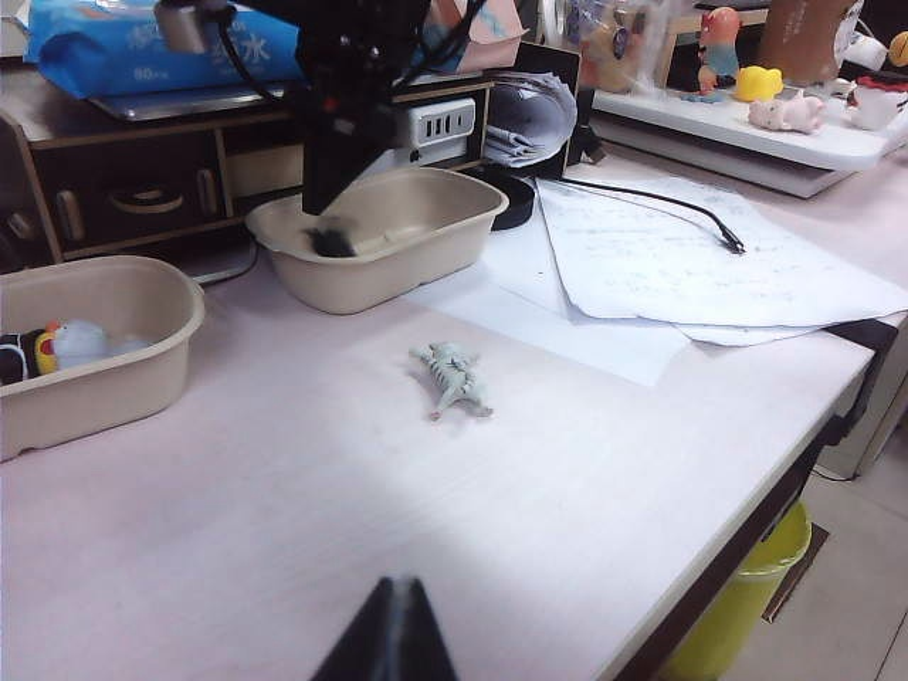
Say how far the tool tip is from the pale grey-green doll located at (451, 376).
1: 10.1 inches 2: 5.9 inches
1: 10.1 inches
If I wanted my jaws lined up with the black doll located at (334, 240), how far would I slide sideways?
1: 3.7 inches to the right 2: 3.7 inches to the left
2: 3.7 inches to the left
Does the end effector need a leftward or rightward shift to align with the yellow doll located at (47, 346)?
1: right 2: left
2: left
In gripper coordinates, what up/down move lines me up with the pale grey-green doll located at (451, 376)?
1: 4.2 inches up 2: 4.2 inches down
2: 4.2 inches down
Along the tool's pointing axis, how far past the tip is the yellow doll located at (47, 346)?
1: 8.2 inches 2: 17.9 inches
1: 8.2 inches
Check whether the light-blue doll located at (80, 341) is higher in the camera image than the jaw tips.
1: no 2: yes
2: yes
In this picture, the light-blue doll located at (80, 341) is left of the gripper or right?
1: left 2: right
1: left
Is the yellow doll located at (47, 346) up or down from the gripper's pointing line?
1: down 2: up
1: down
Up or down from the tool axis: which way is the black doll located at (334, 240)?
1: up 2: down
2: down
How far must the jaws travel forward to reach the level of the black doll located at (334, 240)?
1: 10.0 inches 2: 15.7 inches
2: 15.7 inches
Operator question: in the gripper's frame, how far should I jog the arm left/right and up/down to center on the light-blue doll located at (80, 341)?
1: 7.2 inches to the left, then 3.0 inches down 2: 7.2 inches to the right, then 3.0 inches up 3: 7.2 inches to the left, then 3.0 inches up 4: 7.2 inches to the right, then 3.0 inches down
1: 7.2 inches to the left, then 3.0 inches down
